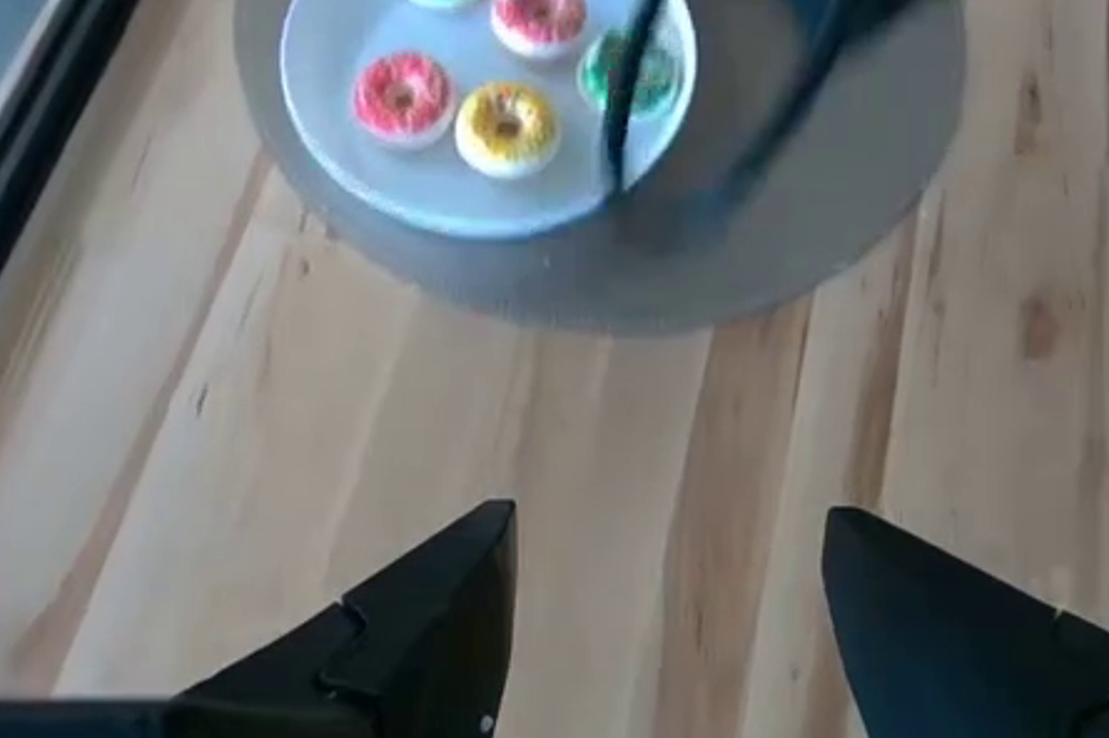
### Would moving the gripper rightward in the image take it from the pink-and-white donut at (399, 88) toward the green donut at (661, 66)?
yes

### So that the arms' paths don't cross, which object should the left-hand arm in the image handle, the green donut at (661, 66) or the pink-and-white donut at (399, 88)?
the pink-and-white donut

